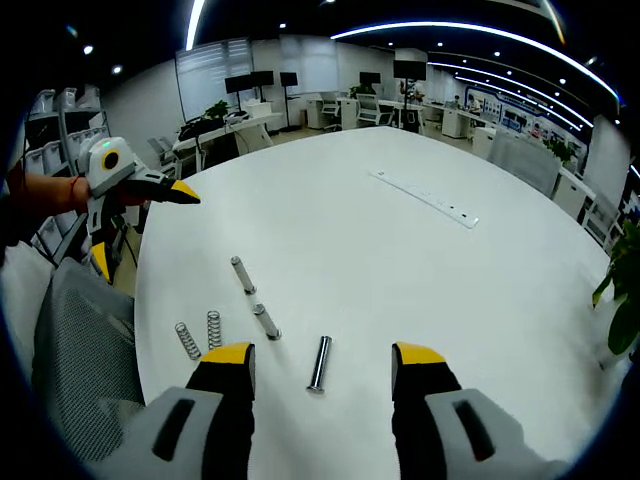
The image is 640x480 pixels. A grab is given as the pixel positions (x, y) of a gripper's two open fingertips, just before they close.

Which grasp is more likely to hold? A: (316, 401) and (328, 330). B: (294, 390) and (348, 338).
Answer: A

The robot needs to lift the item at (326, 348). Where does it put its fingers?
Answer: [[305, 360], [336, 367]]

